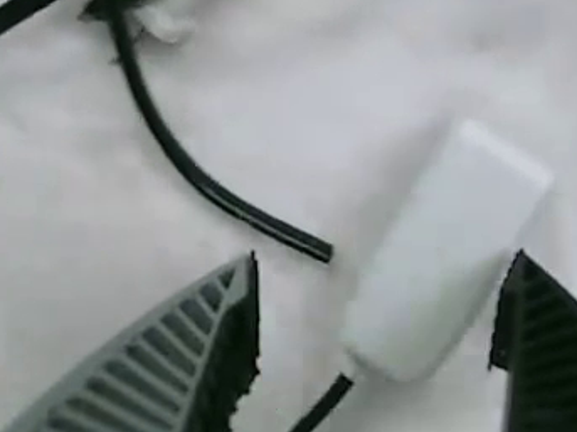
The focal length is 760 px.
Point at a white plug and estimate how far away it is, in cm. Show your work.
Position in the image: (451, 232)
Opposite edges: (371, 368), (511, 144)
Size in pixels = √((511 − 371)² + (368 − 144)²) = 264 px
Physical size ≈ 5.6 cm
Depth = focal length × physical size ÷ size in pixels = 760 × 5.6 ÷ 264 = 16.1 cm
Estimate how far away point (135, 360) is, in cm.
10.1
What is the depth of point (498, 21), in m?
0.149
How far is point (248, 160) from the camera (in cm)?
16.8
